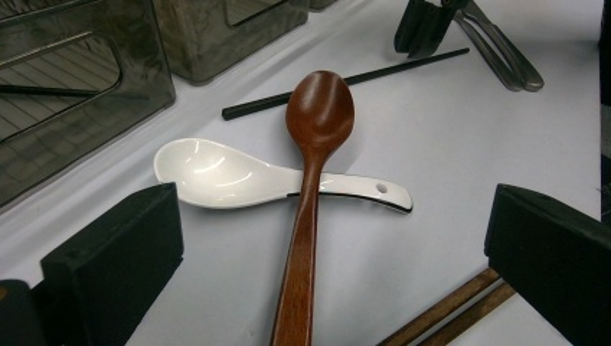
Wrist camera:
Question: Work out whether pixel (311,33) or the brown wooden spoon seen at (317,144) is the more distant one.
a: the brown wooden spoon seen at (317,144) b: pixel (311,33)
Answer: b

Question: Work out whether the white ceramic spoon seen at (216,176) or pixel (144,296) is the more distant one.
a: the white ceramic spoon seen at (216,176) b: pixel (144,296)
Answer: a

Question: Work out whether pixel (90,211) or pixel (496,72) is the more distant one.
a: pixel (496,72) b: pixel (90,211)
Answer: a

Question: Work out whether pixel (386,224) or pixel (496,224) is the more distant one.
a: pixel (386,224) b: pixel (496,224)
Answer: a

